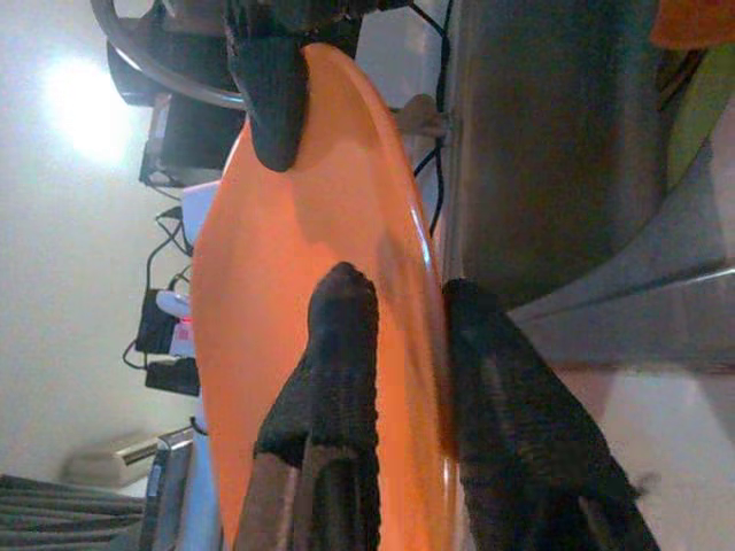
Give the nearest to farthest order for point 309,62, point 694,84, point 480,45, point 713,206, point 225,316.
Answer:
point 713,206 → point 309,62 → point 225,316 → point 694,84 → point 480,45

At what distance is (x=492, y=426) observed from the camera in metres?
0.066

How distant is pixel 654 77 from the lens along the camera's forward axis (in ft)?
1.379

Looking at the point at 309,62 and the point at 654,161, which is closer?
the point at 309,62

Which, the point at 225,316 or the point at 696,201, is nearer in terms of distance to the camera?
the point at 696,201

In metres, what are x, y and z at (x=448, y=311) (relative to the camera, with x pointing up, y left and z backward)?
(-0.006, -0.014, -0.088)

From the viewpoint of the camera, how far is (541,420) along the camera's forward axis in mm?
63

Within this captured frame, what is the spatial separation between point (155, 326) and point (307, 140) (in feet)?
1.499

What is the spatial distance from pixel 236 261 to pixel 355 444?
0.622ft

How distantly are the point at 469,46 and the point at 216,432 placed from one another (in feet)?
1.397

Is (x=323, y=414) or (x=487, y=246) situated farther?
(x=487, y=246)

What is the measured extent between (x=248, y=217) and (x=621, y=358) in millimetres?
164

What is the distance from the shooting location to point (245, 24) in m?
0.142

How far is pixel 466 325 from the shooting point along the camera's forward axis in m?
0.079

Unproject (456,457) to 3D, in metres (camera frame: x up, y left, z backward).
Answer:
(-0.031, -0.015, -0.081)

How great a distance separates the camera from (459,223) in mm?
429

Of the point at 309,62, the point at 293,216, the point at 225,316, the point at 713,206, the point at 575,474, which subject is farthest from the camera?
the point at 225,316

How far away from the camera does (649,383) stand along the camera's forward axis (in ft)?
0.415

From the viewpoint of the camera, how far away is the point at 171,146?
1.980 ft

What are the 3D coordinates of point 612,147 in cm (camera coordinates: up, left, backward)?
(12.2, -22.1, -42.0)

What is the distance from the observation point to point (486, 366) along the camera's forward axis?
0.231 feet

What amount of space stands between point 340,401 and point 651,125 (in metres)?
0.460

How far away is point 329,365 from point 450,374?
0.94 inches
